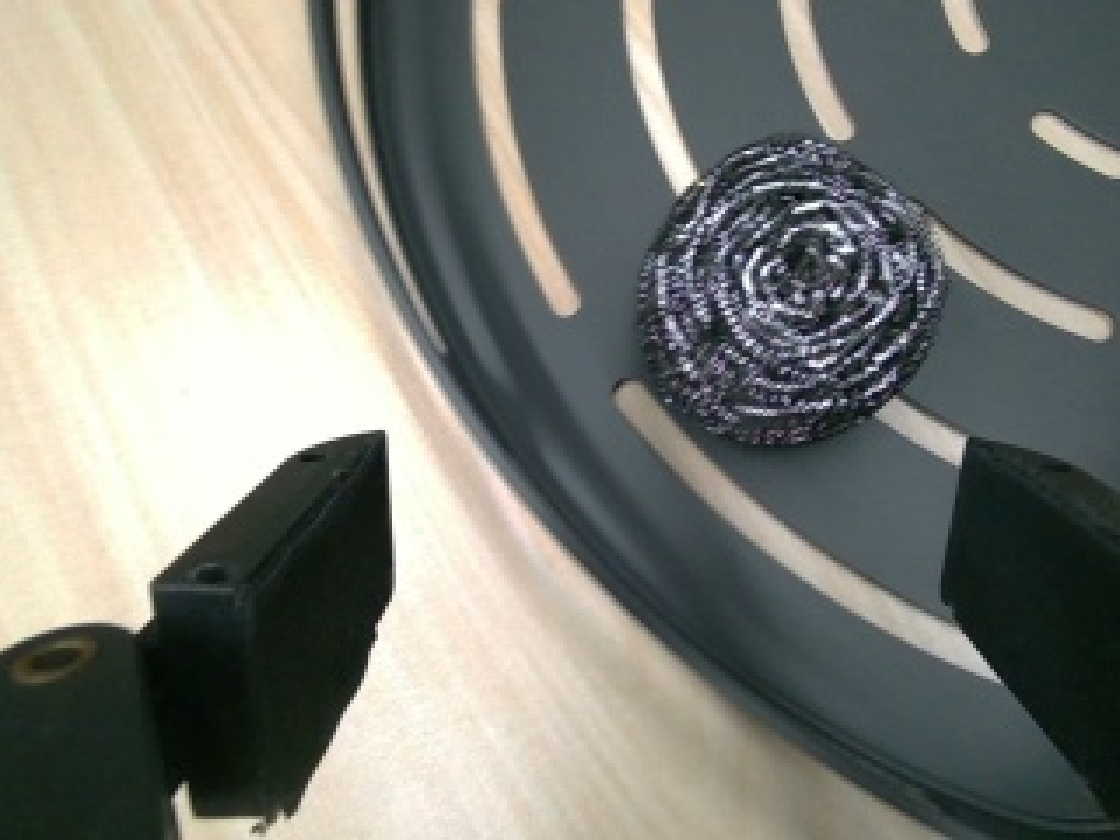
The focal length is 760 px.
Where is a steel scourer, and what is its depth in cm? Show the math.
Position in the image: (796, 288)
Edges: (704, 425), (873, 171)
Size in the image = sqrt((873 - 704)^2 + (425 - 171)^2) = 305 px
Actual size ≈ 5.9 cm
Depth = focal length * actual size / size in the image = 760 * 5.9 / 305 = 14.7 cm
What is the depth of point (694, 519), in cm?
17.4
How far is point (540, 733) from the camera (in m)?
0.170
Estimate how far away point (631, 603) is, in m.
0.166
